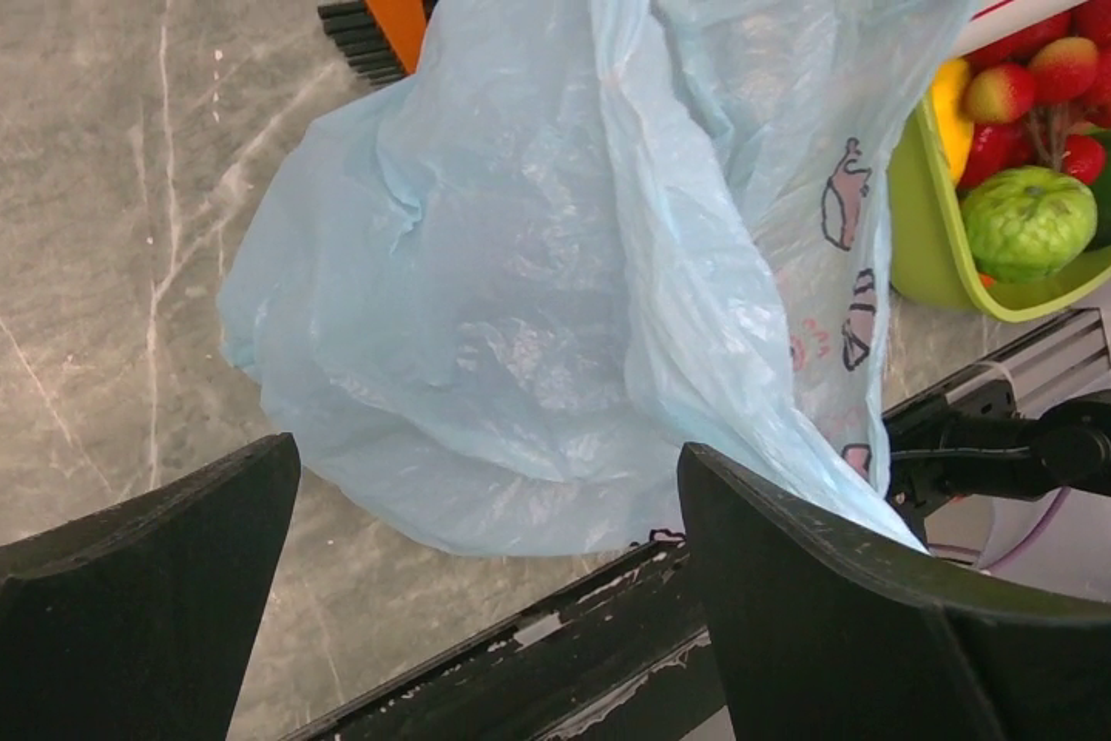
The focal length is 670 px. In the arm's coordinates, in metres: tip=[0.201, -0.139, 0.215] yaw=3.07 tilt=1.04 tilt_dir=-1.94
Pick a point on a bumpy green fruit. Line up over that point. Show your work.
Bumpy green fruit: at (1029, 221)
Where the gripper would land: (372, 443)
Offset right in the image ≈ 0.402 m
Offset up in the image ≈ 0.138 m
Image right, in the arm's axes = (cos(yaw), sin(yaw)) = (cos(3.07), sin(3.07)) = (-0.997, 0.072)
Image up, in the arm's axes = (-sin(yaw), cos(yaw)) = (-0.072, -0.997)
Move = offset right * image right + offset up * image up = 0.402 * (-0.997, 0.072) + 0.138 * (-0.072, -0.997) = (-0.411, -0.109) m
Target = tip + move = (0.201, -0.139) + (-0.411, -0.109) = (-0.210, -0.248) m
Distance to move = sqrt((-0.411)^2 + (-0.109)^2) = 0.425 m
Lined up already (within 0.02 m)? 0.425 >= 0.02, so no
